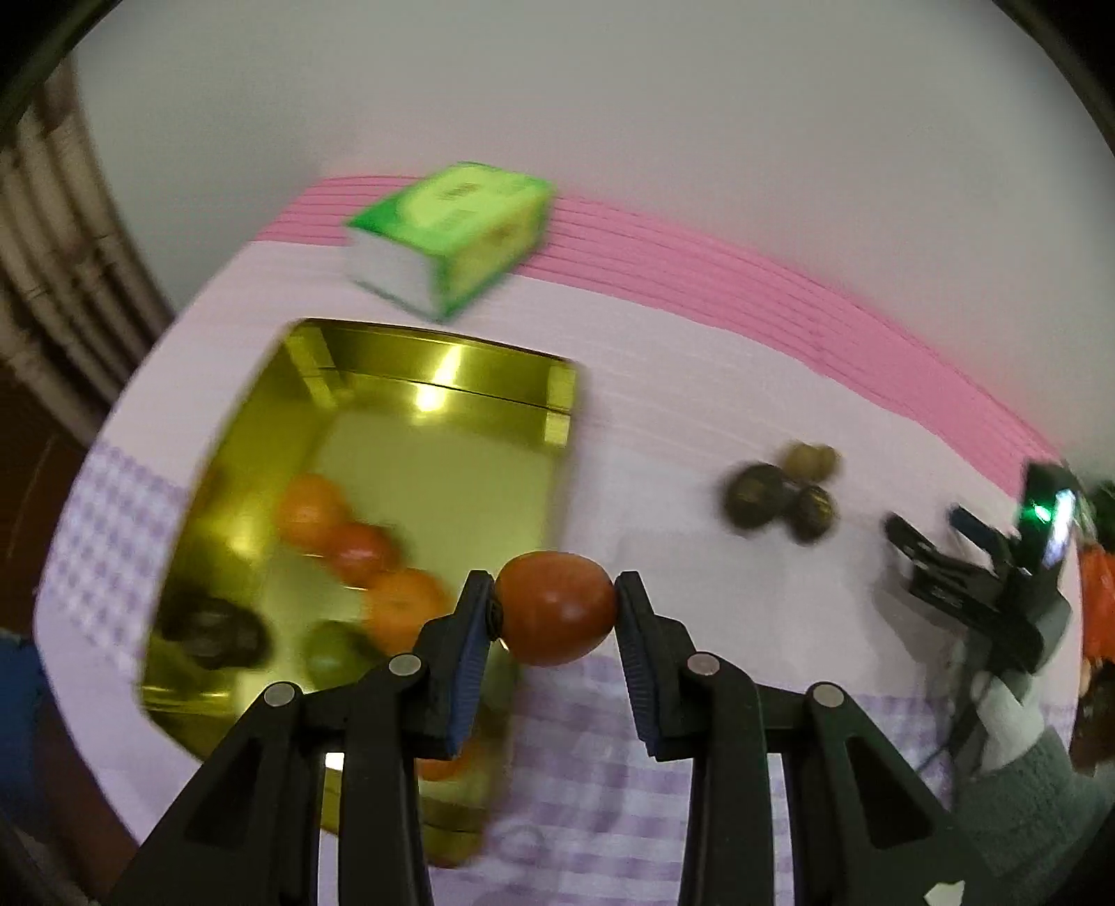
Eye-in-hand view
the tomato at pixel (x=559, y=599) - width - 30 millimeters
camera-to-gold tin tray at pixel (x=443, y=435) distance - 240 millimeters
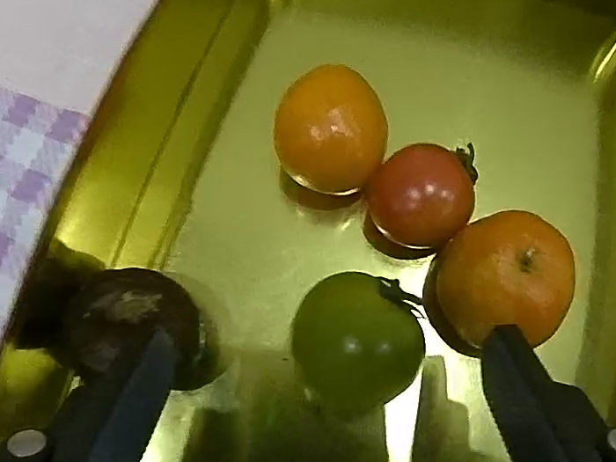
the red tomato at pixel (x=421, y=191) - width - 32 millimeters
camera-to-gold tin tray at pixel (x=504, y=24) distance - 209 millimeters
